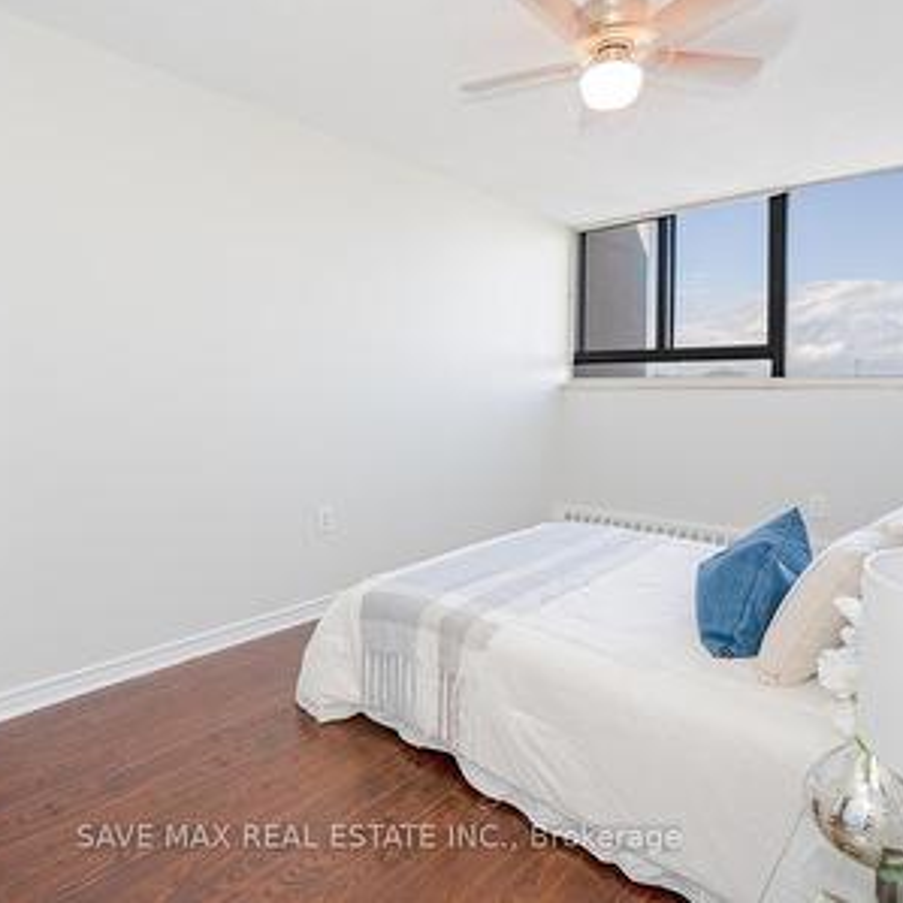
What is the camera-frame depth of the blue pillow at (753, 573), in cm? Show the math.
Edges: (798, 508), (712, 656)
Actual size parallel to the image plane: about 44.5 cm
Apparent size = sqrt((798 - 712)^2 + (656 - 508)^2) = 171 px
Focal length: about 660 px
Distance = focal length * actual size / apparent size = 660 * 44.5 / 171 = 171.8 cm
